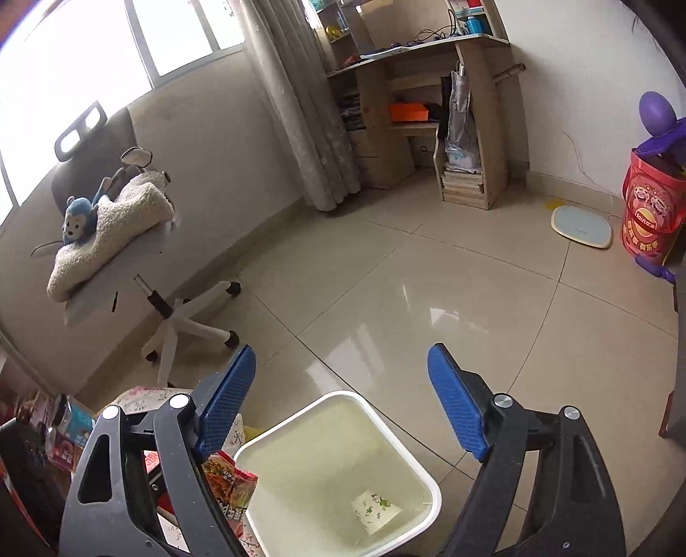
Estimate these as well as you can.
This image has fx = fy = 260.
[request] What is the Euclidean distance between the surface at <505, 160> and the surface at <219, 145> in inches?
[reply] 55.1
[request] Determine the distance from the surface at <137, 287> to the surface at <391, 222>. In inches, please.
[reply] 51.6
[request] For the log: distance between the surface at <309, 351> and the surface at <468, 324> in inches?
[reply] 17.9
